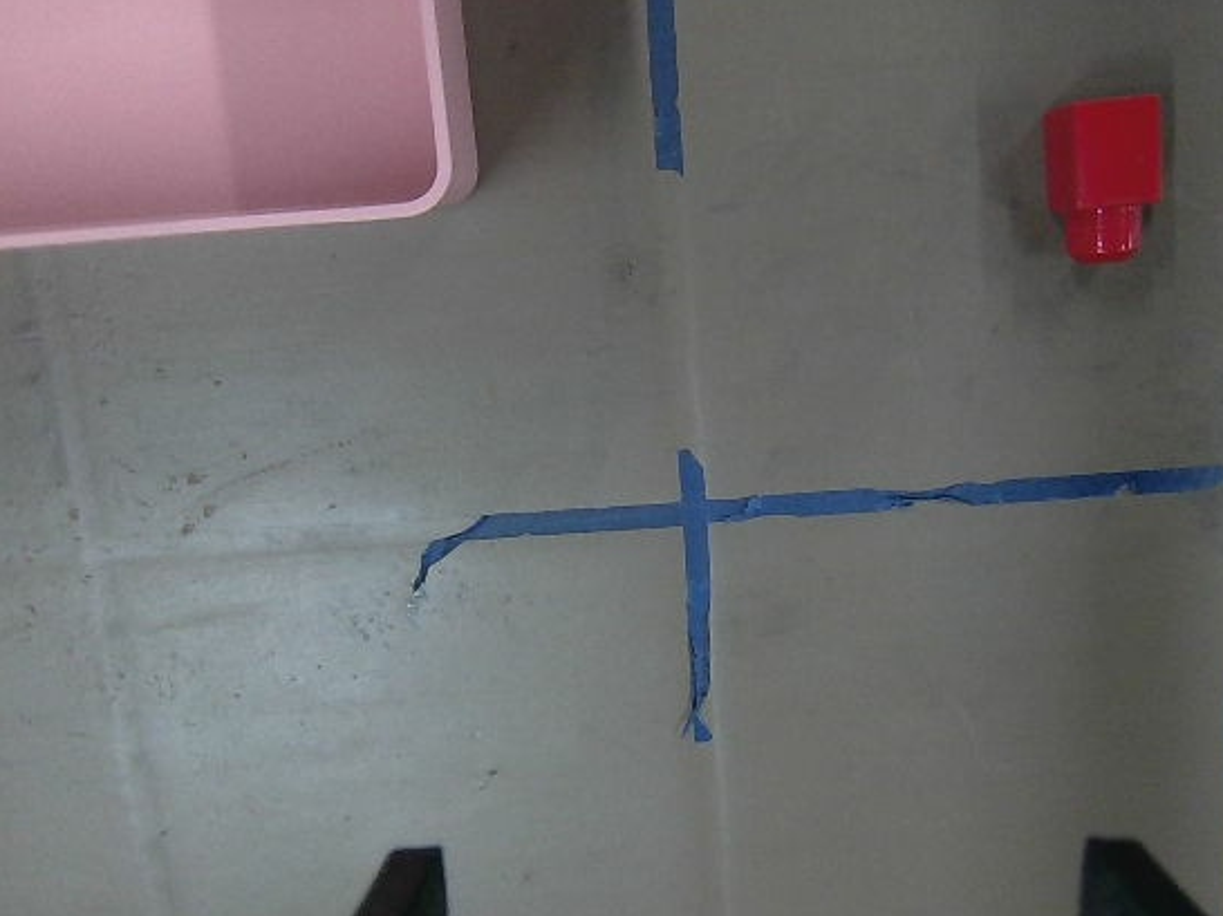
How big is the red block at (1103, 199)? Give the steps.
Actual span ≈ 5.6 cm
Endpoints: (1103, 99), (1103, 260)
Span in pixels = 260 − 99 = 161 px
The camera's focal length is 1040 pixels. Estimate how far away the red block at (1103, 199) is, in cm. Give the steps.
Depth = focal length × actual span ÷ span in pixels = 1040 × 5.6 ÷ 161 = 36.2 cm
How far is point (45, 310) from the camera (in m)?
0.41
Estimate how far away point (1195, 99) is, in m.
0.40
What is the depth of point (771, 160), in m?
0.40
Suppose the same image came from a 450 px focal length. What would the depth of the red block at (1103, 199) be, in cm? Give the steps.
Depth = focal length × actual span ÷ span in pixels = 450 × 5.6 ÷ 161 = 15.7 cm
